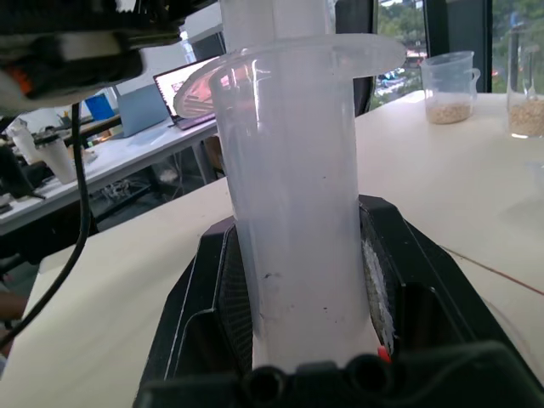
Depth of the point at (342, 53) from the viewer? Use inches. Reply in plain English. Depth: 2.9 inches.
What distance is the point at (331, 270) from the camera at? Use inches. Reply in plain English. Looks like 3.1 inches.
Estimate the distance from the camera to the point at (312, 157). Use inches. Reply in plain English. It's roughly 2.9 inches from the lens.
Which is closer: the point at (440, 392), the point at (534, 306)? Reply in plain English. The point at (440, 392) is closer to the camera.
